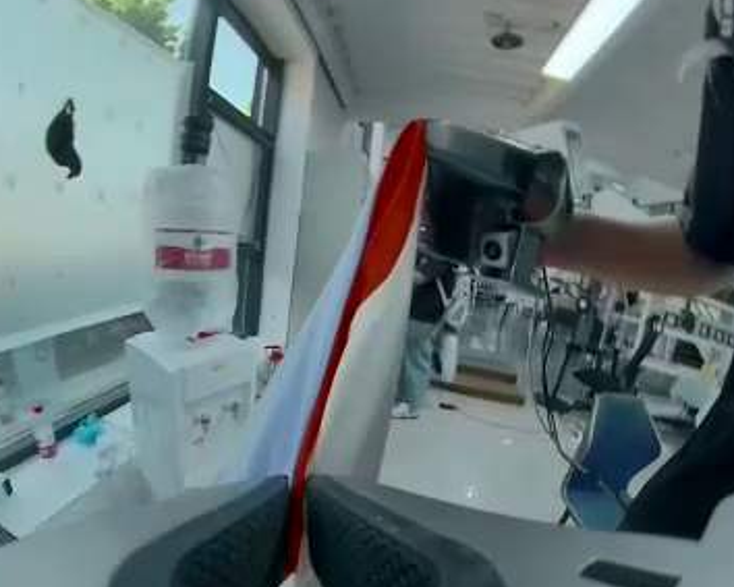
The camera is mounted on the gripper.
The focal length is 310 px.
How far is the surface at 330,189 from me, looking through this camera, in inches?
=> 89.0 inches
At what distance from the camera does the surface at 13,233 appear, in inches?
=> 22.5 inches
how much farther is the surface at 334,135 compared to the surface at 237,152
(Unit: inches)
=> 48.0 inches
